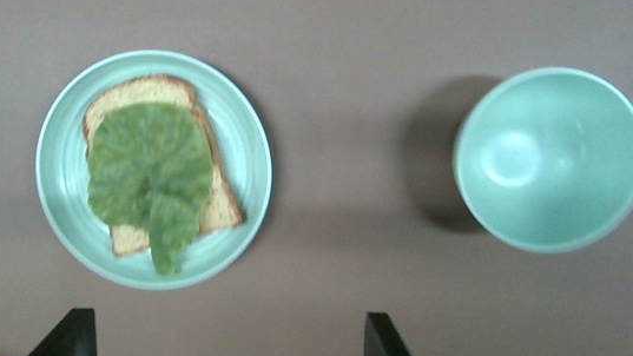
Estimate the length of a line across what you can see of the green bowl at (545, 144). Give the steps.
Physical size ≈ 13.6 cm
Edge pixels: (543, 68), (543, 252)
Size in the image = 252 − 68 = 184 px
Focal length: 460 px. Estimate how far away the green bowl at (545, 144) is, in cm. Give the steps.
Depth = focal length × physical size / size in the image = 460 × 13.6 / 184 = 34.0 cm
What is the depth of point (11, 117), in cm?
40.6
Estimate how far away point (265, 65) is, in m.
0.389
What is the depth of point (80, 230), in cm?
39.8
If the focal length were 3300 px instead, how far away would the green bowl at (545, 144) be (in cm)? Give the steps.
Depth = focal length × physical size / size in the image = 3300 × 13.6 / 184 = 243.9 cm
